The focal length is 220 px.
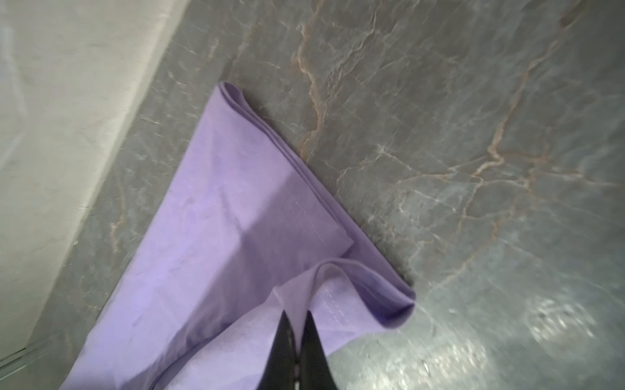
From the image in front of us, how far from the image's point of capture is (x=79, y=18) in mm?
169

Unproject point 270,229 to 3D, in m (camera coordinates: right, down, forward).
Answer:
(-0.021, 0.024, 0.161)

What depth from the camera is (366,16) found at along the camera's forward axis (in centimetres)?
12.3

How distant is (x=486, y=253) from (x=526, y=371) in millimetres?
61

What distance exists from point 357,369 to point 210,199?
0.161 meters

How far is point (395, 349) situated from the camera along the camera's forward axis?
0.142m

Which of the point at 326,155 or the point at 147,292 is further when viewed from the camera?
the point at 147,292

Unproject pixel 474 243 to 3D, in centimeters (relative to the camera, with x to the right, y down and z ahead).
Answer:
(9.4, 2.4, 11.6)

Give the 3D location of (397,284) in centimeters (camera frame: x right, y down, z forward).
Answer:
(6.0, 5.1, 13.3)

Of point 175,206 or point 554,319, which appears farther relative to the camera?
point 175,206

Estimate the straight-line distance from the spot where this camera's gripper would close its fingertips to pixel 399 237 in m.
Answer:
0.077

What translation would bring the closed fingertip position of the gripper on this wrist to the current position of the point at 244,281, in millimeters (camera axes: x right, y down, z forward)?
(-42, 14, 82)

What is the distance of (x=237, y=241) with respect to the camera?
0.174 meters

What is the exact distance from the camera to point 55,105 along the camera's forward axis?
20.3 centimetres

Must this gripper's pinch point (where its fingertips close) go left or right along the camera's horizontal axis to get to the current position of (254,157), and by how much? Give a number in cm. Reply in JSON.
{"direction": "left", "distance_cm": 3.0}

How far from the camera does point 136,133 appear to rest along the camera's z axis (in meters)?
0.222

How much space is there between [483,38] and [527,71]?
24 millimetres

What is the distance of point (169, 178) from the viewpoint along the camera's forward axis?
0.692 feet

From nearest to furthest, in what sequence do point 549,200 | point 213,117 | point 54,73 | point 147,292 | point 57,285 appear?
point 549,200, point 213,117, point 54,73, point 147,292, point 57,285

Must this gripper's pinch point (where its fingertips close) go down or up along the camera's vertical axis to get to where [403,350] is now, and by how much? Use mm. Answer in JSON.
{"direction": "down", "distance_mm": 42}

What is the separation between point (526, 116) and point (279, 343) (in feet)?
0.462

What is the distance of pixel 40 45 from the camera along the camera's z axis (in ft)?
0.546

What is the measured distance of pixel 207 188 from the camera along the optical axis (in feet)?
0.577

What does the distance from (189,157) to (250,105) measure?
6.3 cm

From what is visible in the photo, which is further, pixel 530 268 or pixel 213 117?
pixel 213 117

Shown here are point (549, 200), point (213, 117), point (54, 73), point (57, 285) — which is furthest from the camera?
point (57, 285)

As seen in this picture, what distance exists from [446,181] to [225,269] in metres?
0.170
